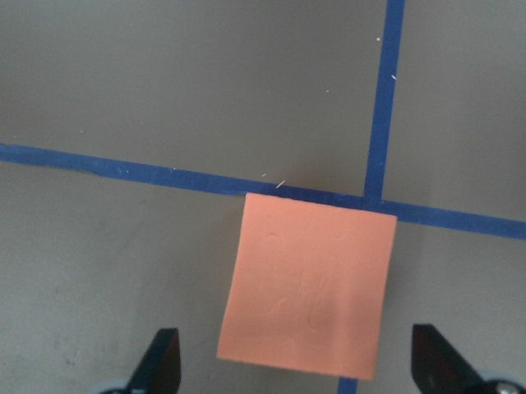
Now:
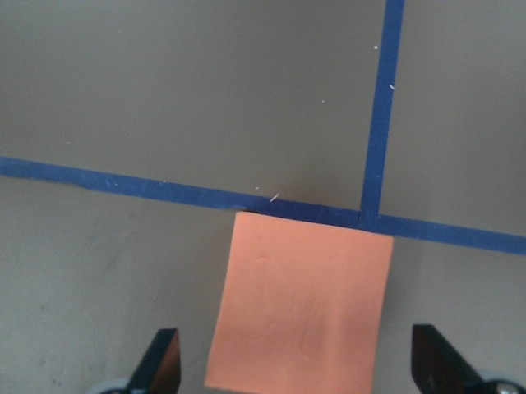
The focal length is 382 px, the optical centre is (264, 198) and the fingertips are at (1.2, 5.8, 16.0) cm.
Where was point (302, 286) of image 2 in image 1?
[309, 262]
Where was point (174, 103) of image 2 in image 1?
[183, 94]
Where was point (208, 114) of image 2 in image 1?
[215, 105]
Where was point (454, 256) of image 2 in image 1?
[454, 240]
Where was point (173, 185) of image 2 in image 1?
[183, 172]
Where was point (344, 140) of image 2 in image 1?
[348, 129]
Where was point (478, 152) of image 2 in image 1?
[479, 141]
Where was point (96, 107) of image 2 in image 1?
[107, 98]
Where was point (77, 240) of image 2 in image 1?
[90, 225]
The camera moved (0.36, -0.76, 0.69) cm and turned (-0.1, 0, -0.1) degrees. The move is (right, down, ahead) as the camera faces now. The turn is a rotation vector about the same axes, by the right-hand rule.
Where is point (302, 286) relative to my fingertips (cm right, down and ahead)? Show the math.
In image 1: (309, 262)
Lens distortion: small
With the camera's turn undone = (309, 262) rotated by (0.1, 0, 0.1) degrees = (309, 261)
Disparity in y = 261 - 286 = -25 px
Pixels from centre = 261 - 198 = 63 px
Depth = (focal length * move down - pixels from centre * move ahead) / disparity = (382 * (-0.76) - 63 * 0.69) / (-25) = (-290.32 - 43.47) / (-25) = -333.79 / (-25) = 13.4 cm
Right of the camera = (x - centre x) * depth / focal length = (302 - 264) * 13.4 / 382 = 1.3 cm
Down from the camera = (y - centre y) * depth / focal length = (286 - 198) * 13.4 / 382 = 3.1 cm
From the fingertips = (right, down, depth) - fingertips = (1.3, 3.1, 13.4) - (1.2, 5.8, 16.0) = (0.1, -2.7, -2.6) cm
Would the fingertips close on that exact spot? no
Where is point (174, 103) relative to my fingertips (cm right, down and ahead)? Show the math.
In image 1: (183, 94)
Lens distortion: small, but the shift is too small to rely on once the turn is undone
Depth: about 19.9 cm
Right of the camera = (x - centre x) * depth / focal length = (174 - 264) * 19.9 / 382 = -4.7 cm
Down from the camera = (y - centre y) * depth / focal length = (103 - 198) * 19.9 / 382 = -4.9 cm
From the fingertips = (right, down, depth) - fingertips = (-4.7, -4.9, 19.9) - (1.2, 5.8, 16.0) = (-5.9, -10.7, 3.9) cm
Would the fingertips close on that exact spot? no
